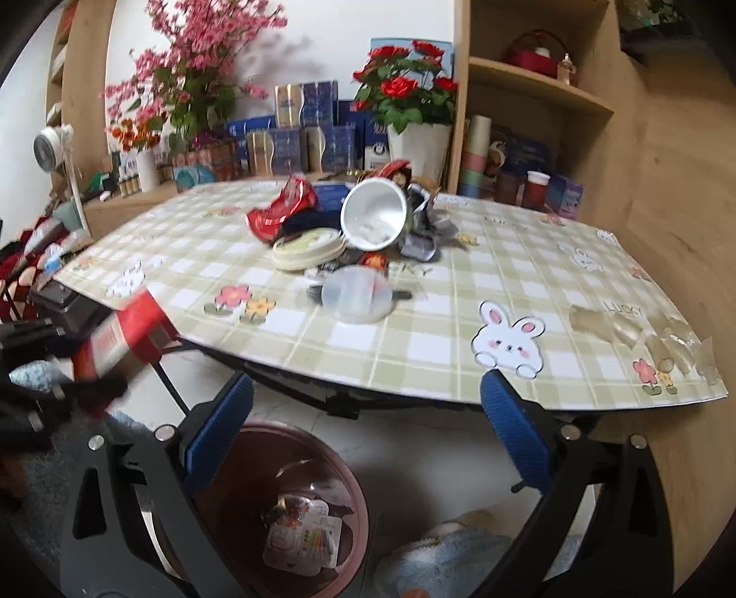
What distance is there between the surface at (301, 284) and the surface at (284, 146)? Roughly is fine. roughly 29 inches
How far away from the viewer does the surface at (543, 176) sit? Roughly is fine. The depth is 23 inches.
Identify whichever of the surface at (484, 187) and the surface at (301, 284) lies farther from the camera. Looks like the surface at (484, 187).
How far does the camera sit from the surface at (284, 146)? Roughly is fine. 32 inches.
Which is further off, the surface at (322, 464) or the surface at (473, 373)? The surface at (322, 464).
In the actual world, the surface at (322, 464) is how far from the surface at (543, 176)? Roughly is fine. 31 inches
